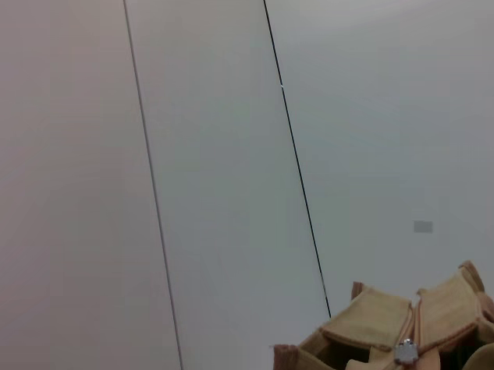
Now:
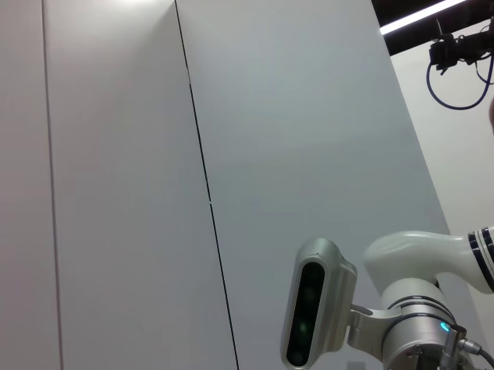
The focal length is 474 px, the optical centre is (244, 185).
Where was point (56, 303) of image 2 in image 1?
[153, 161]
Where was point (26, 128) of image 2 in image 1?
[111, 10]
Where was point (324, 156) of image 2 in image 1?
[398, 22]
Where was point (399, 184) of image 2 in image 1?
[477, 43]
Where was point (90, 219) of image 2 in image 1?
[173, 93]
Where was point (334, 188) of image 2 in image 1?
[408, 54]
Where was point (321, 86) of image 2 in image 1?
out of view
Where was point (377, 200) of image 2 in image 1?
[453, 63]
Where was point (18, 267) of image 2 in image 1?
[119, 130]
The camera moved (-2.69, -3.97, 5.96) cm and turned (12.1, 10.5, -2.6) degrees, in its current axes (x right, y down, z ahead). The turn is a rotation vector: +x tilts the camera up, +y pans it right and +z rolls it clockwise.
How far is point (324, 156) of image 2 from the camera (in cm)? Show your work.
Same point in image 1: (398, 22)
Lens distortion: small
Corrected for the turn = (398, 22) rotated by (-12.1, -10.5, 2.6) degrees = (306, 137)
Parallax in y = 137 - 156 = -19 px
Pixels from centre = 137 - 185 = -48 px
Depth = (focal length * move down - pixels from centre * move ahead) / parallax = (474 * (-3.97) - (-48) * 5.96) / (-19) = (-1881.78 - (-286.08)) / (-19) = -1595.7 / (-19) = 84.0 cm
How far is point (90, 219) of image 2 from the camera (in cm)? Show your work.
Same point in image 1: (173, 93)
Lens distortion: small
Corrected for the turn = (173, 93) rotated by (-12.1, -10.5, 2.6) degrees = (85, 187)
Parallax in y = 187 - 219 = -32 px
Pixels from centre = 187 - 185 = 2 px
Depth = (focal length * move down - pixels from centre * move ahead) / parallax = (474 * (-3.97) - 2 * 5.96) / (-32) = (-1881.78 - 11.92) / (-32) = -1893.7 / (-32) = 59.2 cm
